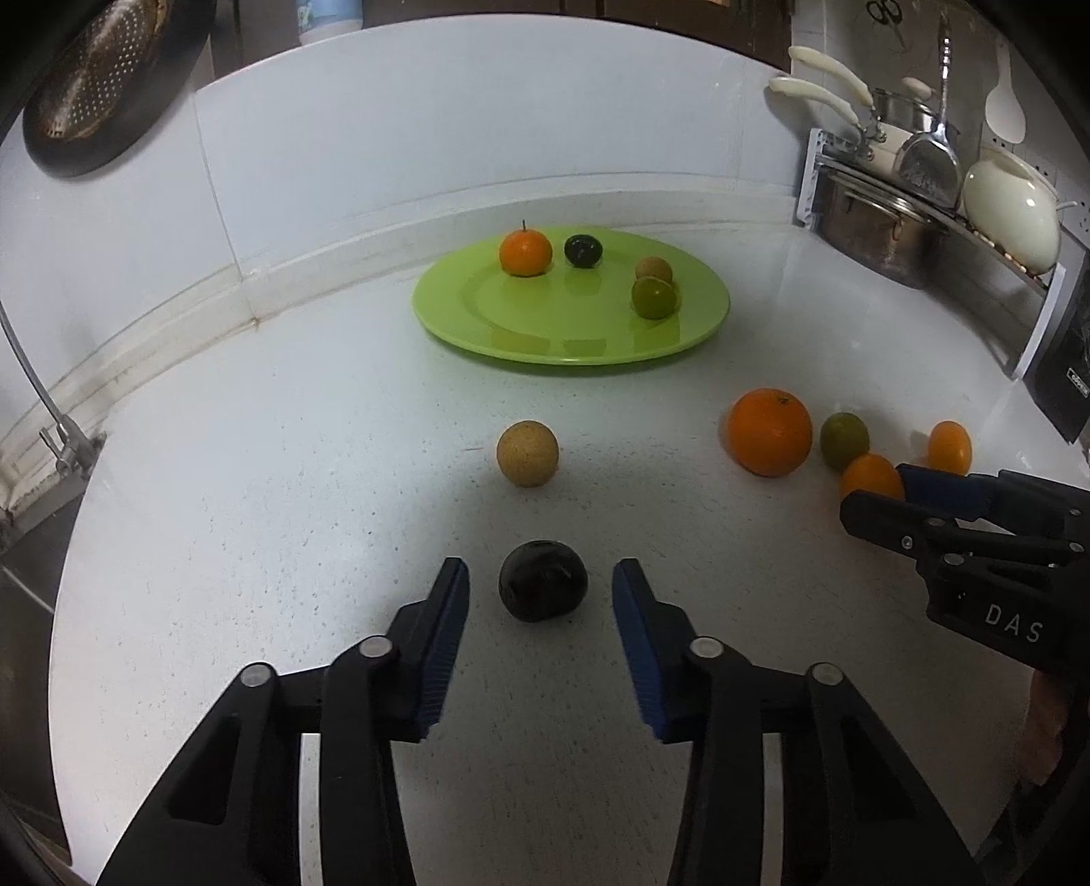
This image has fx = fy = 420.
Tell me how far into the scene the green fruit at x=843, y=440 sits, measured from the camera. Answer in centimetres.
The camera is 15.7 cm from the green fruit at x=843, y=440.

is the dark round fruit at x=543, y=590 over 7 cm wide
No

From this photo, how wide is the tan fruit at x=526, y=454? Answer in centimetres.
2.5 cm wide.

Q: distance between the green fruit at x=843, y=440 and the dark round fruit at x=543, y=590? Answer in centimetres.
My estimate is 15.2 cm.

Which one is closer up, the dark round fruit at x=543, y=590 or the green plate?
Closer: the dark round fruit

